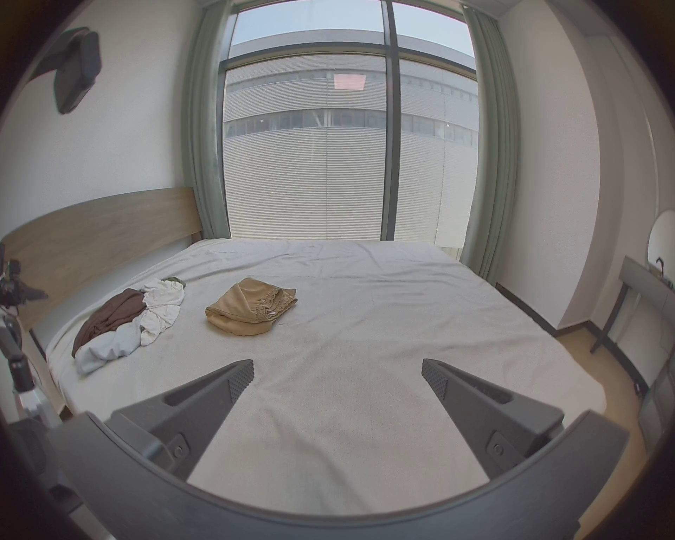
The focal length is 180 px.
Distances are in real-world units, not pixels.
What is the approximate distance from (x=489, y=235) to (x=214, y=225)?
2.34 metres

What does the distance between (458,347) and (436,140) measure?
59.09 inches

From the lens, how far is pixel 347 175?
136.7cm

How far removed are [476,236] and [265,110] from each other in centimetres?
202.3

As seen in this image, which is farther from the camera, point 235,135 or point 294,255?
point 235,135

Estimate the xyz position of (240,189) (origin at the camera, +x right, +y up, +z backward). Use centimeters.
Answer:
(-83.2, 69.3, -138.1)

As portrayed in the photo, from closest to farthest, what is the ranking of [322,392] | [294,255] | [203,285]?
[322,392], [203,285], [294,255]

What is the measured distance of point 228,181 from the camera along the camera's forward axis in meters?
1.35

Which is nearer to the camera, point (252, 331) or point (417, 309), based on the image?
point (252, 331)

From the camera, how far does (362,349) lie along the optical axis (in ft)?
1.37

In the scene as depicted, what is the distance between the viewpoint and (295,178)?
4.494ft

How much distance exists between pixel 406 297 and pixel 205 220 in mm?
1618

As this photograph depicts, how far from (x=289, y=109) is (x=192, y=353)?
1697mm

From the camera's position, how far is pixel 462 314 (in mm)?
534

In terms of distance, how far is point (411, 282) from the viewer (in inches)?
29.83

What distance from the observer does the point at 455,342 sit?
416 millimetres

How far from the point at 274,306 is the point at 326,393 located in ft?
1.01

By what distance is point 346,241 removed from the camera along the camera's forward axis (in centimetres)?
132.6

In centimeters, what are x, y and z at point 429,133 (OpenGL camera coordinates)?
(72.6, 107.1, -111.8)

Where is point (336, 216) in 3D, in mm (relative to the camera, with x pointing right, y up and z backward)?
(1, 451, -1483)

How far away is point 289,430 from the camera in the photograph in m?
0.24

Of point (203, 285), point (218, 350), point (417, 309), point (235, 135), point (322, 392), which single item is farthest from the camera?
point (235, 135)
